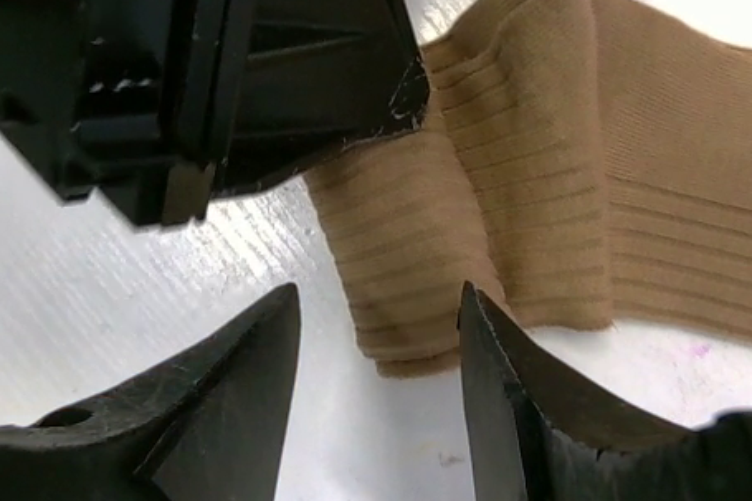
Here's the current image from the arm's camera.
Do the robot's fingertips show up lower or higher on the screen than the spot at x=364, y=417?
higher
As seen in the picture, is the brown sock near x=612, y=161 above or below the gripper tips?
above
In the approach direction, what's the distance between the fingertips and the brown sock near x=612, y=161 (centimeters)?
4.4 cm
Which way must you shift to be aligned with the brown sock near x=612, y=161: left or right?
right
